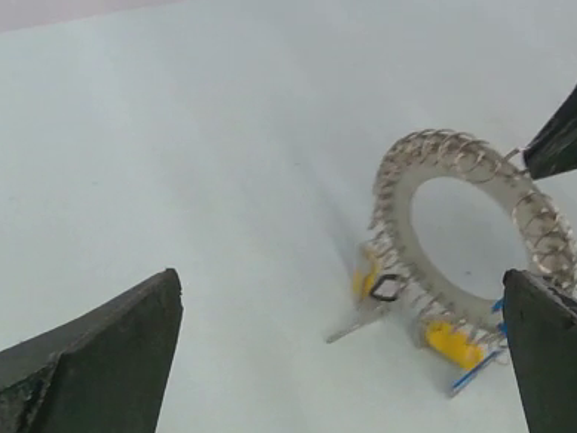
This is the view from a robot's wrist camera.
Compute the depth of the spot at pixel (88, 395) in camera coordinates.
around 4.0 inches

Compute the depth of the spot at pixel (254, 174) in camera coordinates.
around 20.9 inches

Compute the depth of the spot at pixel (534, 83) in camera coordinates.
around 24.5 inches

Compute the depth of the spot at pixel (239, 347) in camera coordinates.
around 16.7 inches

